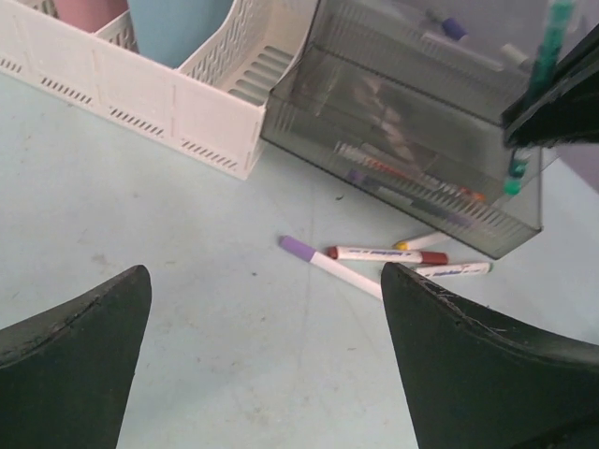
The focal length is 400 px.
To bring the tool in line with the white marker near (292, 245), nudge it right.
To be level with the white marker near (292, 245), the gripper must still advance 13.7 cm.
